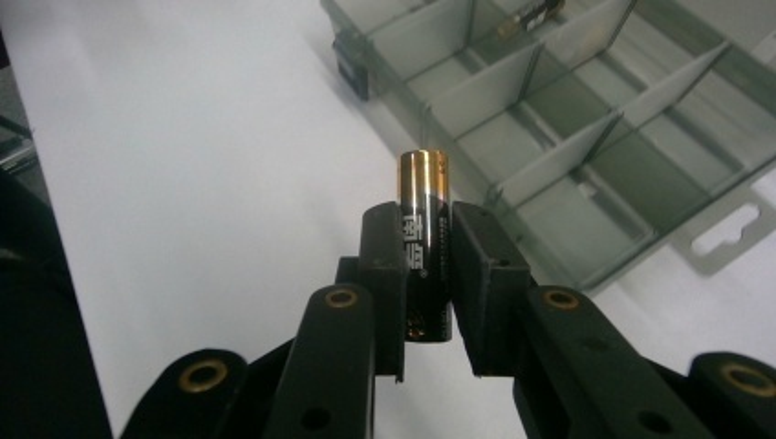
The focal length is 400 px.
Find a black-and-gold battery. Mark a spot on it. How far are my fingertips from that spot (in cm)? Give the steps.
Where the fingertips would meet: pixel (418, 242), depth ~ 11.2 cm
Black-and-gold battery: pixel (423, 191), depth ~ 9.9 cm
Ahead = object depth - fingertip depth = 9.9 - 11.2 = -1.3 cm
Right of the fingertips ~ 0.0 cm
Down from the fingertips ~ -1.4 cm
Total distance = sqrt(ahead**2 + right**2 + down**2) = sqrt((-1.3)**2 + 0.0**2 + (-1.4)**2) = 1.9 cm
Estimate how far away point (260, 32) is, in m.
0.254
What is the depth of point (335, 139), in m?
0.218
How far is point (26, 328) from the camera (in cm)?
19.3
